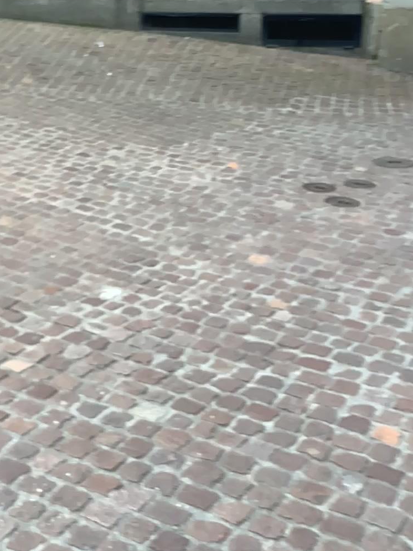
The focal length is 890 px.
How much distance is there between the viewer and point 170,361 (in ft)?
10.5

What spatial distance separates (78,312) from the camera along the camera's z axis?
358cm

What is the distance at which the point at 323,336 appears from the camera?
346cm

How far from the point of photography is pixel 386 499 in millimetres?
2490

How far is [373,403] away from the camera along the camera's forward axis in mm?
2997

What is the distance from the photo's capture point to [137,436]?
2.72 m

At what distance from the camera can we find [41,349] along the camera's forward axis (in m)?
3.25

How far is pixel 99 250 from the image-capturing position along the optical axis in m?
4.25

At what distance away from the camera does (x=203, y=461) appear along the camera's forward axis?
2.62 m
